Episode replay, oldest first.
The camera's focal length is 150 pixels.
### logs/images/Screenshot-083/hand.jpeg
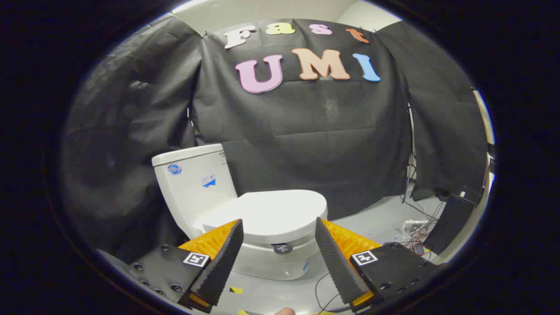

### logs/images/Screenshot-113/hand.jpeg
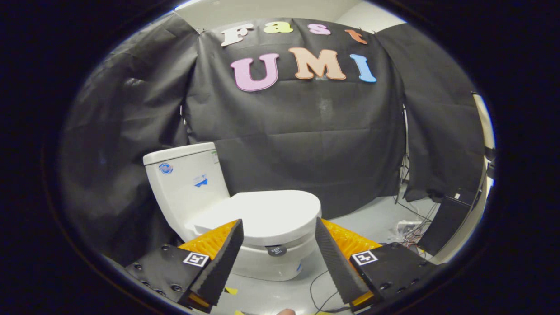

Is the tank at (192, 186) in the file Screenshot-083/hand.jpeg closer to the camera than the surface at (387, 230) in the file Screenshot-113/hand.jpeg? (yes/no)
Yes.
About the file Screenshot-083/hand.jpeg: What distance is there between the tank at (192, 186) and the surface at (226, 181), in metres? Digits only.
0.186
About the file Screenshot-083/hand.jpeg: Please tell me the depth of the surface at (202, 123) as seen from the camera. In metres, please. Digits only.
0.831
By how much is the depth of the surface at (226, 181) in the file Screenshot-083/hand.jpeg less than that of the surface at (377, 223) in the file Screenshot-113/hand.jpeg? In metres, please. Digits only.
0.128
